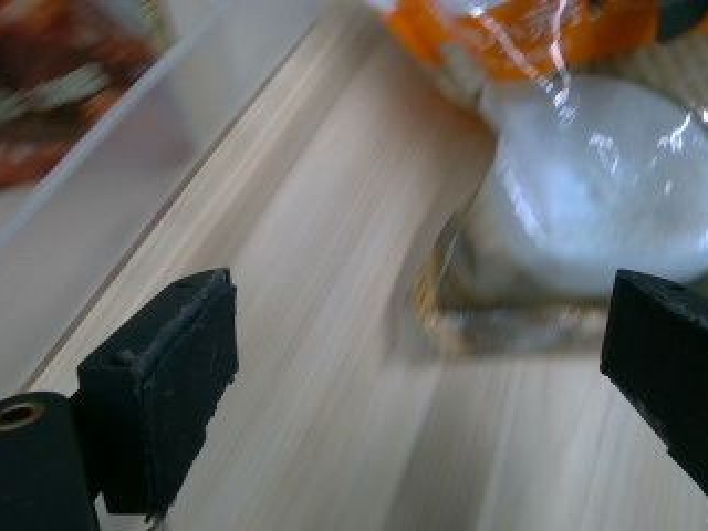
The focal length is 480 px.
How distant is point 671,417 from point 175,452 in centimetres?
7.9

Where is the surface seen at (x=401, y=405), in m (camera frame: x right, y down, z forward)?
(0.014, 0.041, 0.140)

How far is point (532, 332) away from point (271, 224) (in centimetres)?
9.4

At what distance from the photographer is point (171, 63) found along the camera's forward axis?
0.439ft

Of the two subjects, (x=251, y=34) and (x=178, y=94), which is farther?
(x=251, y=34)

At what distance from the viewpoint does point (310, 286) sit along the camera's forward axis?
15.8cm

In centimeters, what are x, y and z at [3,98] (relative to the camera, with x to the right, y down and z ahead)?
(-9.7, -4.6, 13.7)

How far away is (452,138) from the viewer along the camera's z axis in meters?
0.190

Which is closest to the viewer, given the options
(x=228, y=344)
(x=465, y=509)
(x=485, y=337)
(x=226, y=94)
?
(x=228, y=344)

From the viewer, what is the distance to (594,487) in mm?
129

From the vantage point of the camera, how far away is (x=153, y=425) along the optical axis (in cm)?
6.5

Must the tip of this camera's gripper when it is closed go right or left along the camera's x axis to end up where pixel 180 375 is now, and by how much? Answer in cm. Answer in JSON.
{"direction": "left", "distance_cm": 4.1}

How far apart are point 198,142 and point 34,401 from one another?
12.4 cm

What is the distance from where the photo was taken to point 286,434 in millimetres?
136

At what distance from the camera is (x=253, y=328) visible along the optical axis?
15.1 cm

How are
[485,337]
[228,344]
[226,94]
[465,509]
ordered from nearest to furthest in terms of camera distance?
[228,344], [465,509], [485,337], [226,94]

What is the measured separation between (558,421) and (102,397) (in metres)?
0.122

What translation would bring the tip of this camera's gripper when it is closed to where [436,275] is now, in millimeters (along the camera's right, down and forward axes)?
(11, -4, 38)

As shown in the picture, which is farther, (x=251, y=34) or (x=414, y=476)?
(x=251, y=34)

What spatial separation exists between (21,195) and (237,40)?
9.2cm

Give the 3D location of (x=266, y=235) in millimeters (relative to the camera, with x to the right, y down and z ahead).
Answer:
(-30, -10, 167)

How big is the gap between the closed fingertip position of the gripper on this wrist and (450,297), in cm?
3.9

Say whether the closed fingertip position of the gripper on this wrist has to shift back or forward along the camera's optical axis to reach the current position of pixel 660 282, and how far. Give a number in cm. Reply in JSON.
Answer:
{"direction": "back", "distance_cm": 2.9}

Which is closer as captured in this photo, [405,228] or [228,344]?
[228,344]

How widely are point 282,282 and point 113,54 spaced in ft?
0.264

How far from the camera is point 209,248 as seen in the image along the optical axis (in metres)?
0.164

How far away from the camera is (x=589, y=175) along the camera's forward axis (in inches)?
5.59
